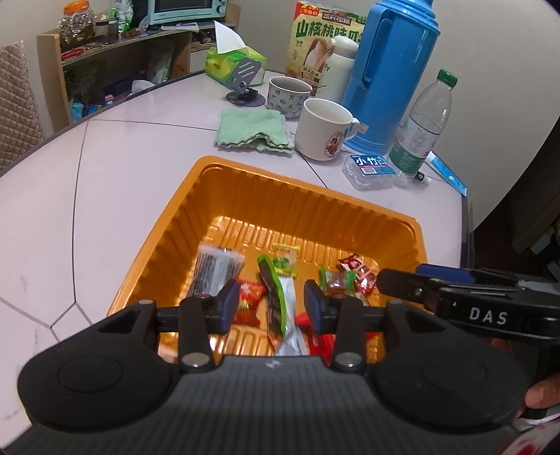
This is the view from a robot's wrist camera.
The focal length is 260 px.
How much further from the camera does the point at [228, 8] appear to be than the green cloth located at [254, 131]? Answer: How much farther the point at [228, 8] is than the green cloth located at [254, 131] from the camera: 584 mm.
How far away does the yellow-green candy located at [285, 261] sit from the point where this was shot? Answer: The distance from the camera to the yellow-green candy located at [285, 261] is 276 mm.
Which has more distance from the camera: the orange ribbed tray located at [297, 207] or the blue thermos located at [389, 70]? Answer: Comparing how far the blue thermos located at [389, 70] and the orange ribbed tray located at [297, 207] are from the camera, the farther is the blue thermos.
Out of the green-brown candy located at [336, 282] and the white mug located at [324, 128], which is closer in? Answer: From the camera's viewpoint, the closer of the green-brown candy located at [336, 282] and the white mug located at [324, 128] is the green-brown candy.
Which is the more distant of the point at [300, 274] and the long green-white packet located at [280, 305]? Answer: Of the two, the point at [300, 274] and the long green-white packet located at [280, 305], the farther is the point at [300, 274].
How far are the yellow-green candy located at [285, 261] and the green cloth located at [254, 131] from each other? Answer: The vector from the yellow-green candy located at [285, 261] to the green cloth located at [254, 131] has a length of 232 mm.
